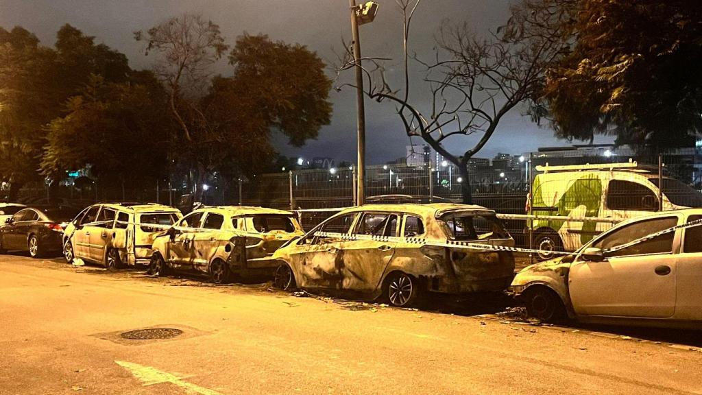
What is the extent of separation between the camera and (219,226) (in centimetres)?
1184

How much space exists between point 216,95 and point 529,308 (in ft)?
56.9

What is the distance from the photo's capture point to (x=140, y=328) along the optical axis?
749 cm

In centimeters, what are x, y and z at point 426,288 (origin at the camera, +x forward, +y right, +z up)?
(850, 108, -130)

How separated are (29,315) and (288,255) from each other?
4047 millimetres

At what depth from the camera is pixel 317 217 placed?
17406 mm

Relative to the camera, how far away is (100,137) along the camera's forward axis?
22.9 m

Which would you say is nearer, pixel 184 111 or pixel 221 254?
pixel 221 254

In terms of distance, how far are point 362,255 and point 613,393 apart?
480 centimetres

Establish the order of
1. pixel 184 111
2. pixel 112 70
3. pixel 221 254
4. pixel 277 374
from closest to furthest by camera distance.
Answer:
pixel 277 374 → pixel 221 254 → pixel 184 111 → pixel 112 70

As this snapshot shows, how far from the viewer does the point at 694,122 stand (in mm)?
18109

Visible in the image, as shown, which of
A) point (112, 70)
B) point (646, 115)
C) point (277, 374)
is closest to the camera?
point (277, 374)

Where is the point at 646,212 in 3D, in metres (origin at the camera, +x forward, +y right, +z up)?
(11.76, 5.84, -0.29)

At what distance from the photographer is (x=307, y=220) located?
58.1 feet

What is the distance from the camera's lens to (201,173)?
73.5ft

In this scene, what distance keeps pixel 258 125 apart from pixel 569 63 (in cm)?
1171

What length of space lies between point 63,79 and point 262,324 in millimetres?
23031

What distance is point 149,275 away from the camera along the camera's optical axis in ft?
43.4

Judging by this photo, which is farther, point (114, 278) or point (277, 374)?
point (114, 278)

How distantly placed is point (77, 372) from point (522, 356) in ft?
14.4

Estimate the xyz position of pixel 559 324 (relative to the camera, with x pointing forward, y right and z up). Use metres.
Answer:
(7.75, 2.72, -1.65)

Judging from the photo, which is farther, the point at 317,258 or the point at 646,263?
the point at 317,258

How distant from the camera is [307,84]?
2428cm
